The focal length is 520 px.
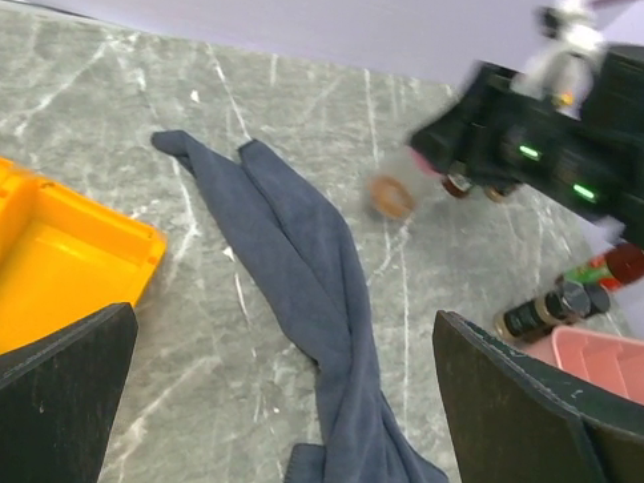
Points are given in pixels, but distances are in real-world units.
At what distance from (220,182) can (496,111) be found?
267 mm

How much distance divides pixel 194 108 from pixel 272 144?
0.10 m

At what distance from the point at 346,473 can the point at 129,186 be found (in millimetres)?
329

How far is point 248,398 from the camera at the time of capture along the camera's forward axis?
453 millimetres

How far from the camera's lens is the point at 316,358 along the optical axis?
48.0 cm

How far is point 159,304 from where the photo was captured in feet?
1.50

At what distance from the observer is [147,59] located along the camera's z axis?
23.01 inches

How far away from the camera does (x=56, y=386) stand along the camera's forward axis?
101mm

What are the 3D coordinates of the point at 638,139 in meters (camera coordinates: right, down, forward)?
(0.207, -0.067, 0.348)

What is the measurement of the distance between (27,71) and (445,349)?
527 millimetres

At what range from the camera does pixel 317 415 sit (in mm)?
476

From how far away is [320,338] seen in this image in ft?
1.62

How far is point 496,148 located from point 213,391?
0.32 metres

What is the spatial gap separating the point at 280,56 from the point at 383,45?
15.6 centimetres

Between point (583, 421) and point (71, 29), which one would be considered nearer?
point (583, 421)

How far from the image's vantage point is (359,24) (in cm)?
70.1

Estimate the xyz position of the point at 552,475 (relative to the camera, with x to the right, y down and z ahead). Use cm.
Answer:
(3.5, 3.5, 7.8)

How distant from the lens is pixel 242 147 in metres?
0.56

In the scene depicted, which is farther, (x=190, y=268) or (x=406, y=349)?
(x=406, y=349)

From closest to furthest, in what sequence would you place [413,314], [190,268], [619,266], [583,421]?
[583,421] < [190,268] < [413,314] < [619,266]

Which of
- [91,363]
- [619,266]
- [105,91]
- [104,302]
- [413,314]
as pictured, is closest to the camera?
[91,363]

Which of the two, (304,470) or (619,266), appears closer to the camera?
(304,470)

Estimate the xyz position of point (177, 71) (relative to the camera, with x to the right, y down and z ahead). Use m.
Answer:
(-0.166, -0.196, 0.597)
